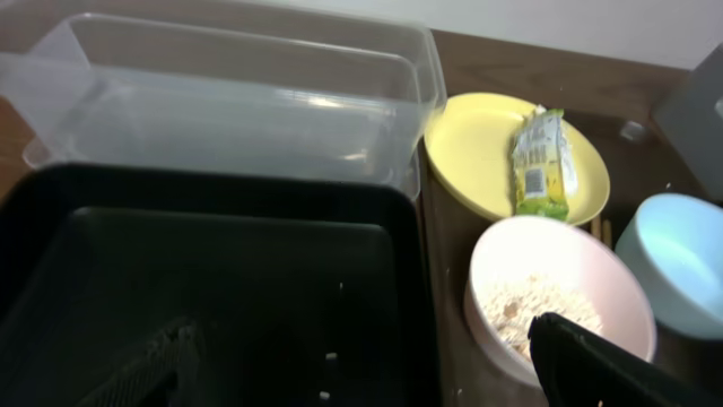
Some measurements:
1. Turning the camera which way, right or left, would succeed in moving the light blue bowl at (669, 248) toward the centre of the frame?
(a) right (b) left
a
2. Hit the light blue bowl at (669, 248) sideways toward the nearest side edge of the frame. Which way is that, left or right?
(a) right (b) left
a
